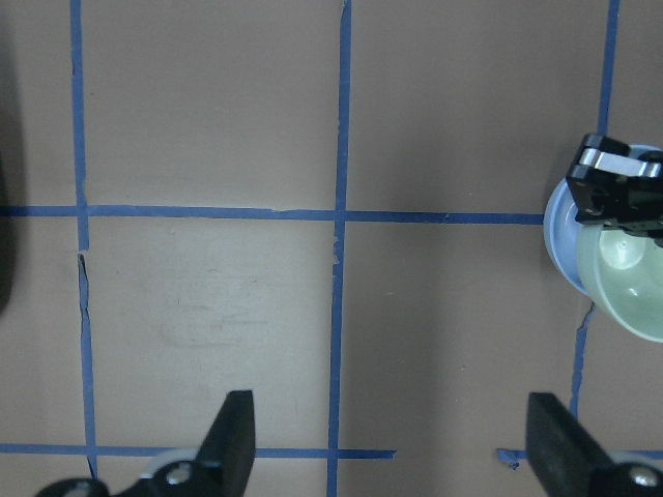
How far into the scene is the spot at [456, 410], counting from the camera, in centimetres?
48.8 cm
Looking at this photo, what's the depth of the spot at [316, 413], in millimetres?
488 mm
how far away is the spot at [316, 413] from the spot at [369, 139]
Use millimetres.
279 mm
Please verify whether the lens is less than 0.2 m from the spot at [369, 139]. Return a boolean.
false
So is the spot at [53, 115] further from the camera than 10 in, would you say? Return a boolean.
true
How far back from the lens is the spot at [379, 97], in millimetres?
447 mm
